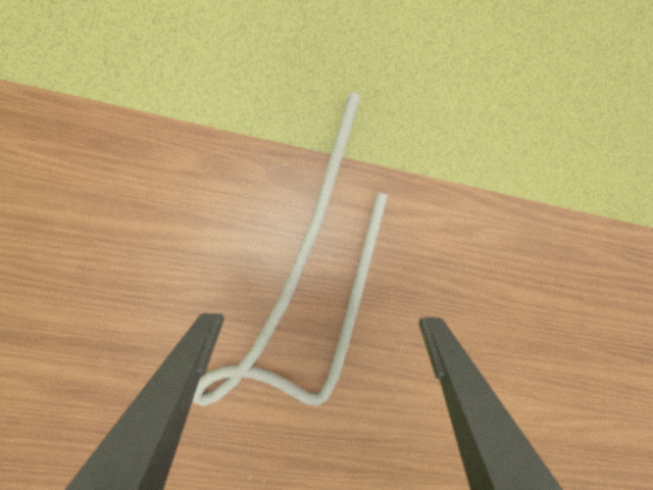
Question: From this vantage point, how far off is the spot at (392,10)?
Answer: Roughly 140 mm from the viewpoint.

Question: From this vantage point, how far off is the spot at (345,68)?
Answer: Roughly 142 mm from the viewpoint.

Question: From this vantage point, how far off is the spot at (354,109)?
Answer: Roughly 139 mm from the viewpoint.

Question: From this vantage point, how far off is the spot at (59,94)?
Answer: Roughly 131 mm from the viewpoint.

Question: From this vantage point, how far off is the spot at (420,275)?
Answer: Roughly 162 mm from the viewpoint.

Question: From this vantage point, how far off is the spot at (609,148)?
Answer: Roughly 161 mm from the viewpoint.

